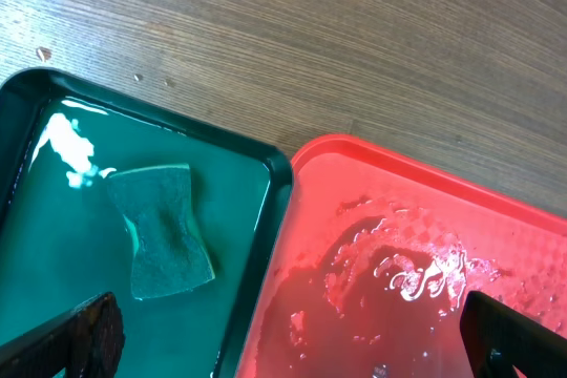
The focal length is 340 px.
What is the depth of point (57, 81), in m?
0.214
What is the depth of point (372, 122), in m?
0.303
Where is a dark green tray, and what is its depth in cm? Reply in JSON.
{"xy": [43, 240], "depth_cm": 23.3}
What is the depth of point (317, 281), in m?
0.289
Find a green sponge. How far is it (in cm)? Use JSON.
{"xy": [148, 190], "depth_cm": 24.8}
